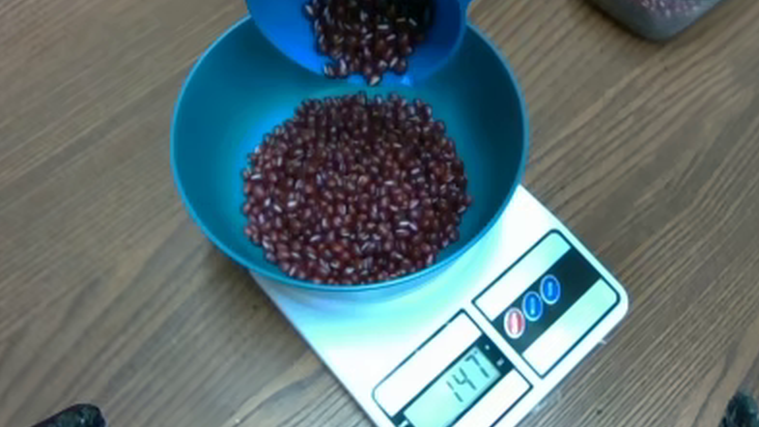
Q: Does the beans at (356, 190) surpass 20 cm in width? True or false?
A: false
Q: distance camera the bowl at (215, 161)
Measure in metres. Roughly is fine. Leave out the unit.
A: 0.32
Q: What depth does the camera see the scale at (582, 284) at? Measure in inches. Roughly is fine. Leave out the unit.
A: 14
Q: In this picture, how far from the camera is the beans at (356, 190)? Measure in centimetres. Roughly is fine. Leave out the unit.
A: 33
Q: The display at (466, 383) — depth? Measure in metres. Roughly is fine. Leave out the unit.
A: 0.33
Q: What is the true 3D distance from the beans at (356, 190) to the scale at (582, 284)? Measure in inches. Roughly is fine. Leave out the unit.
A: 5
